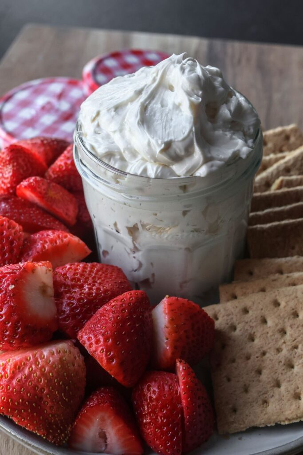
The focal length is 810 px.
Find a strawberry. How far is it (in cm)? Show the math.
Pixel: (121, 336)
Edge pixels: (116, 380), (125, 292)
Apparent span = √((125 - 116)² + (380 - 292)²) = 88 px
Real span ≈ 3.2 cm
Depth = focal length × real span / apparent span = 810 × 3.2 / 88 = 29.5 cm
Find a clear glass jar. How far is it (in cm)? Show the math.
Pixel: (169, 224)
Edge pixels: (88, 206), (244, 239)
Apparent span = √((244 - 88)² + (239 - 206)²) = 159 px
Real span ≈ 6.5 cm
Depth = focal length × real span / apparent span = 810 × 6.5 / 159 = 33.1 cm
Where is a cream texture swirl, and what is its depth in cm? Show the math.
Pixel: (169, 120)
Edge pixels: (80, 121), (259, 120)
Apparent span = √((259 - 80)² + (121 - 120)²) = 179 px
Real span ≈ 6.9 cm
Depth = focal length × real span / apparent span = 810 × 6.9 / 179 = 31.2 cm
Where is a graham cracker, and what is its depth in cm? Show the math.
Pixel: (271, 160)
Edge pixels: (257, 172), (288, 151)
Apparent span = √((288 - 257)² + (172 - 151)²) = 37 px
Real span ≈ 1.9 cm
Depth = focal length × real span / apparent span = 810 × 1.9 / 37 = 41.6 cm
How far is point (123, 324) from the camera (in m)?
0.299
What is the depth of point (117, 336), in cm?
29.7
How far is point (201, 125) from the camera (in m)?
0.309
